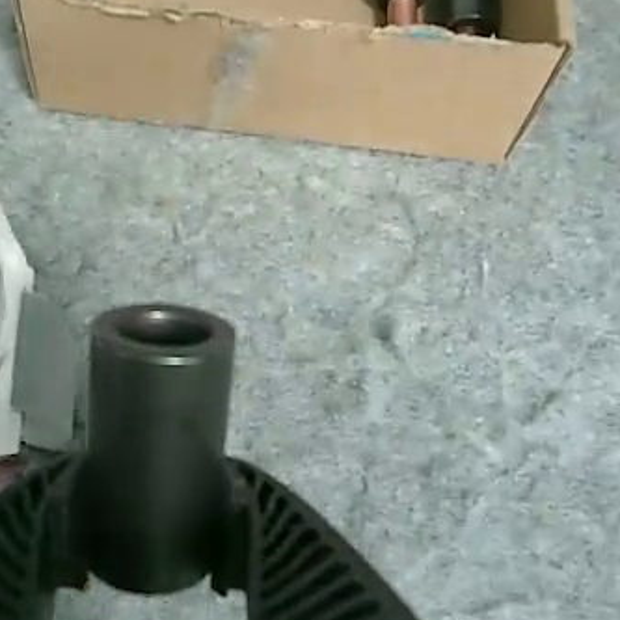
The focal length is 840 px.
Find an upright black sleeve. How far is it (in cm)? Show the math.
Pixel: (155, 434)
Endpoints: (149, 594), (156, 304)
Size in the image = sqrt((156 - 149)^2 + (594 - 304)^2) = 290 px
Real size: about 3.6 cm
Depth = focal length * real size / size in the image = 840 * 3.6 / 290 = 10.4 cm
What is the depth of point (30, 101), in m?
0.270
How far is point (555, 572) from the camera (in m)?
0.206
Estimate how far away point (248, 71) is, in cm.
23.8
